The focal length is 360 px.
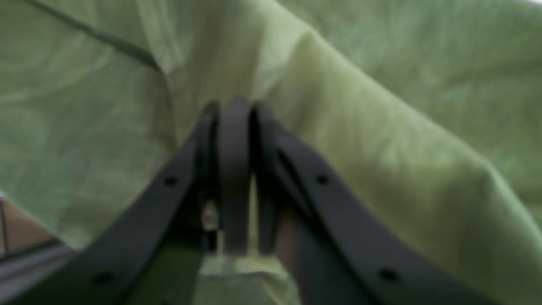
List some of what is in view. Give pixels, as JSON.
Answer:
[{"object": "T-shirt", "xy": [418, 105]}]

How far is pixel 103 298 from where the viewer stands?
53 millimetres

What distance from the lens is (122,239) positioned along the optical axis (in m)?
0.065

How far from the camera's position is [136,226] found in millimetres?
68

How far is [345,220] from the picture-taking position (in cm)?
7.0

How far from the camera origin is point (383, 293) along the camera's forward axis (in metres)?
0.056

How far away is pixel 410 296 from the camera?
0.182ft

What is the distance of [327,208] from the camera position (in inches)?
2.88

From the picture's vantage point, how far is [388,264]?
0.200ft
